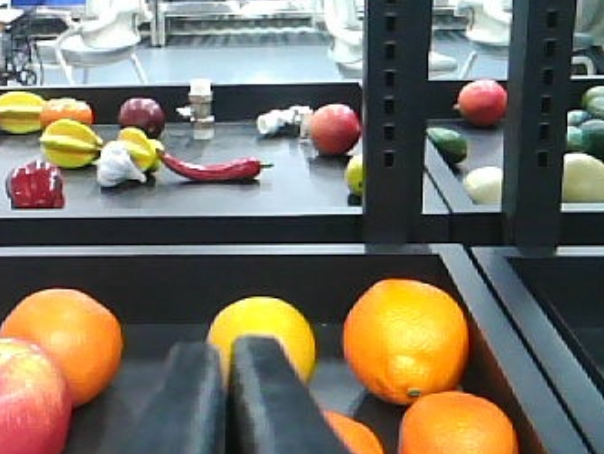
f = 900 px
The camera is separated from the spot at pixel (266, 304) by 69.2 centimetres.
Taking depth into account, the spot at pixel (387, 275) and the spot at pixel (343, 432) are 30.0 centimetres apart.
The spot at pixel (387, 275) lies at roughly 83.5 centimetres from the camera.
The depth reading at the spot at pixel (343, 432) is 55.0 centimetres.
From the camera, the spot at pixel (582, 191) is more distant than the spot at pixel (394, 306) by 39.6 centimetres.
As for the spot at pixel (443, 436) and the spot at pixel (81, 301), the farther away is the spot at pixel (81, 301).
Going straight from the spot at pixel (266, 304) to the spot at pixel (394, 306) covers 9.6 centimetres.
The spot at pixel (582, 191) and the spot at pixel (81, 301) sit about 63.7 centimetres from each other.
